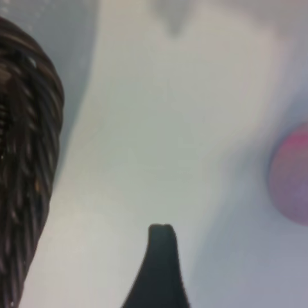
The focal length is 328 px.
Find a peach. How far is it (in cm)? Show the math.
Pixel: (299, 180)
Opposite edges: (294, 127), (294, 221)
Span in the image = 221 - 127 = 94 px
True span ~ 8.1 cm
Distance = focal length * true span / span in the image = 328 * 8.1 / 94 = 28.3 cm
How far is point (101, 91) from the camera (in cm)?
27.3
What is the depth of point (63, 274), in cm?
29.4
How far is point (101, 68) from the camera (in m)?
0.271
